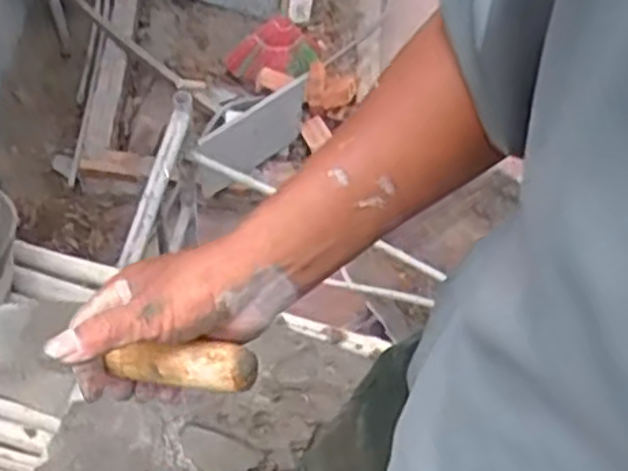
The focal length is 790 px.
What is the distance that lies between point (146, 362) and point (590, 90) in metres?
0.305

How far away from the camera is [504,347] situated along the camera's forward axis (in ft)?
1.138

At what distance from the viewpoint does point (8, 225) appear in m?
1.461

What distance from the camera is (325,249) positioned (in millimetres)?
468

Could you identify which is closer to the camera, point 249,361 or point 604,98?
point 604,98

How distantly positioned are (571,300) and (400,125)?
21.5cm

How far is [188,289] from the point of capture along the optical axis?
44.3 cm

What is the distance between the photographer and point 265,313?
18.69 inches

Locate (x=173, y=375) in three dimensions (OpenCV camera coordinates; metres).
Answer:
(-0.087, 0.085, 0.467)

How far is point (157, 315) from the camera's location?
0.440m

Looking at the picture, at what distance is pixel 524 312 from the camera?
31.5 cm

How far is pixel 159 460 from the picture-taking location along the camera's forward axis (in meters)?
1.389

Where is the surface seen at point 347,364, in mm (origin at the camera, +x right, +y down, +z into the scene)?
(62, 259, 1565)

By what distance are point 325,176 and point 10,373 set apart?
11.78 inches

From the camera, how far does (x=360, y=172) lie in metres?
0.463

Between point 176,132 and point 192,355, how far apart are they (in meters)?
1.514

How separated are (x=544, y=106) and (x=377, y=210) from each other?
151 mm

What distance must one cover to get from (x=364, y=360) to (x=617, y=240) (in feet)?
4.437

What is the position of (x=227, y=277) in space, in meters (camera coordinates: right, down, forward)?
(-0.051, 0.025, 0.449)
